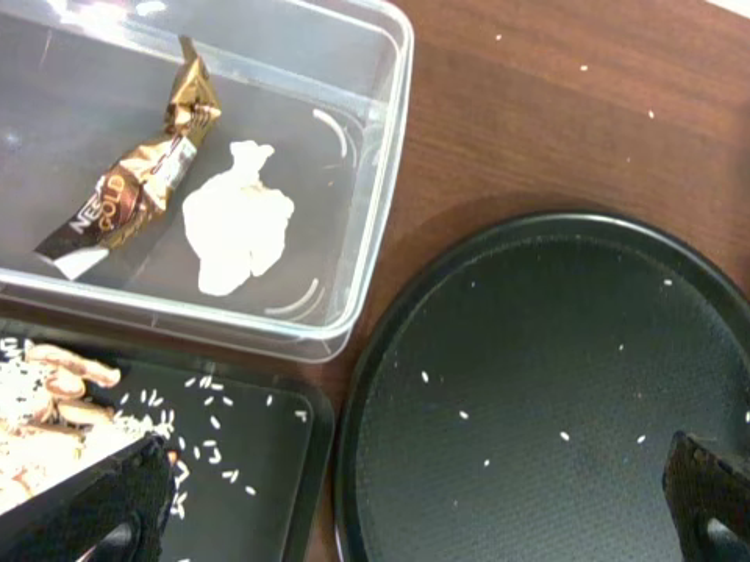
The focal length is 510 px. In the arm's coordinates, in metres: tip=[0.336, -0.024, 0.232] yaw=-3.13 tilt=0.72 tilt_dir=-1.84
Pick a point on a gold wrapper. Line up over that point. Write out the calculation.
Gold wrapper: pixel (135, 186)
Spot straight below the gripper: (328, 417)
Error right in the image ≈ -0.120 m
Error up in the image ≈ 0.130 m
Image right, in the arm's axes = (cos(yaw), sin(yaw)) = (cos(-3.13), sin(-3.13)) = (-1.000, -0.012)
Image up, in the arm's axes = (-sin(yaw), cos(yaw)) = (0.012, -1.000)
Move = error right × image right + error up × image up = -0.120 × (-1.000, -0.012) + 0.130 × (0.012, -1.000) = (0.122, -0.129) m
Target = tip + move = (0.336, -0.024) + (0.122, -0.129) = (0.458, -0.153) m
Length of the move = √(0.122² + (-0.129)²) = 0.178 m
Already lined up (within 0.02 m)? 0.178 ≥ 0.02, so no
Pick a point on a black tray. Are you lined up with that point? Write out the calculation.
Black tray: pixel (239, 525)
Spot straight below the gripper: (328, 417)
Error right in the image ≈ -0.049 m
Error up in the image ≈ -0.063 m
Image right, in the arm's axes = (cos(yaw), sin(yaw)) = (cos(-3.13), sin(-3.13)) = (-1.000, -0.012)
Image up, in the arm's axes = (-sin(yaw), cos(yaw)) = (0.012, -1.000)
Move = error right × image right + error up × image up = -0.049 × (-1.000, -0.012) + (-0.063) × (0.012, -1.000) = (0.048, 0.064) m
Target = tip + move = (0.336, -0.024) + (0.048, 0.064) = (0.384, 0.040) m
Length of the move = √(0.048² + 0.064²) = 0.080 m
Lined up (within 0.02 m)? 0.080 ≥ 0.02, so no
